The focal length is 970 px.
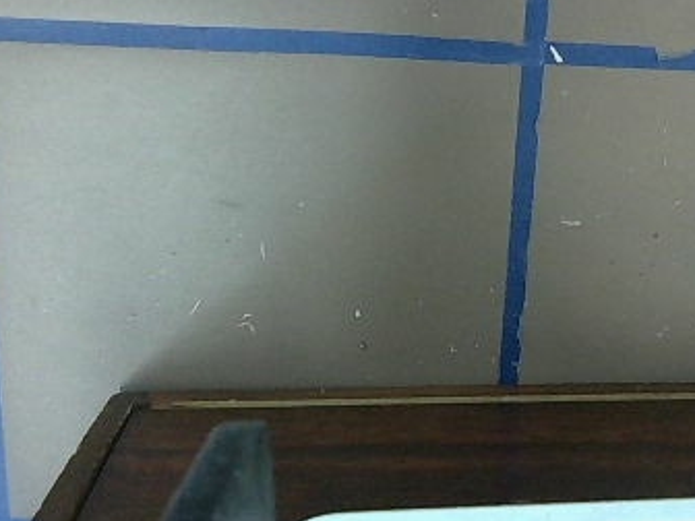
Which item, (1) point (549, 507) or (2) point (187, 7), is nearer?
(1) point (549, 507)

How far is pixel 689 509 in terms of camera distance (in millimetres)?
302

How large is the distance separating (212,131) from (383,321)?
0.12m

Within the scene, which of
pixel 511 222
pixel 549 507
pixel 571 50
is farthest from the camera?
pixel 511 222

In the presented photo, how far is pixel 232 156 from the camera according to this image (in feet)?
1.42

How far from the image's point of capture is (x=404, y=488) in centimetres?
38.8

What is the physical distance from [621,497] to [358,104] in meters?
0.20

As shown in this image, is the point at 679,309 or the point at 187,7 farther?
the point at 679,309

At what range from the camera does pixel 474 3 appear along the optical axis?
403 mm

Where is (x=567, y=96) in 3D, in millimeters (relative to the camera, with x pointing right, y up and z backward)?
(96, 72, -414)

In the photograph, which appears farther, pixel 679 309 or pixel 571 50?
pixel 679 309

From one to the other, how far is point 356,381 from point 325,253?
0.215 feet

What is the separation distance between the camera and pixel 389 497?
38.3 centimetres

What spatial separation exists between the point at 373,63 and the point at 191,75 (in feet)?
0.25

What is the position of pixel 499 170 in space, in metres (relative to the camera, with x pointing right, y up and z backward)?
(0.068, 0.040, -0.427)

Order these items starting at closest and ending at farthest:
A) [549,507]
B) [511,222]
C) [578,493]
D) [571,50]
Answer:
[549,507] < [578,493] < [571,50] < [511,222]

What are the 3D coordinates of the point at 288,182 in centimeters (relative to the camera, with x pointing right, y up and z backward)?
(-2.6, 3.4, -43.5)

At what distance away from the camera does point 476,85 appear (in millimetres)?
415

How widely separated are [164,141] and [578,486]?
22.7 cm

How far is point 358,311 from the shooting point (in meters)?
0.45

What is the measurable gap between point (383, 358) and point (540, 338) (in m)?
0.07

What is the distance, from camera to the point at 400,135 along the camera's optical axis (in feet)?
1.39

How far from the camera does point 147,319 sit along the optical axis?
1.508ft
